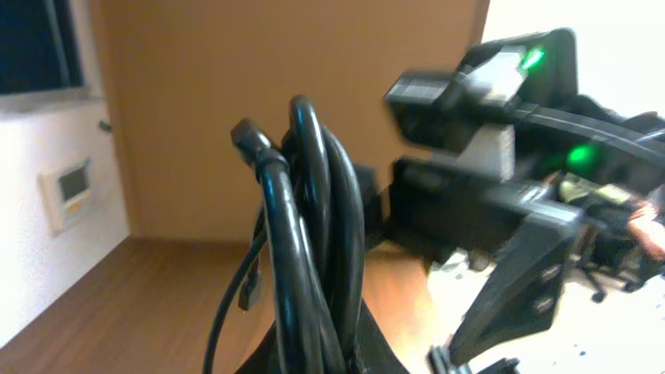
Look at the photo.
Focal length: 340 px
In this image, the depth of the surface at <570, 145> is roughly 24.5 cm.
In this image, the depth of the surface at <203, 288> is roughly 75.2 cm.
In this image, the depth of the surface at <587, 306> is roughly 201.6 cm.
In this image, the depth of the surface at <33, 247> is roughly 62.1 cm.
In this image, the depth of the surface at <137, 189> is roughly 89.7 cm.
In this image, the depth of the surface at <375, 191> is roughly 23.9 cm.
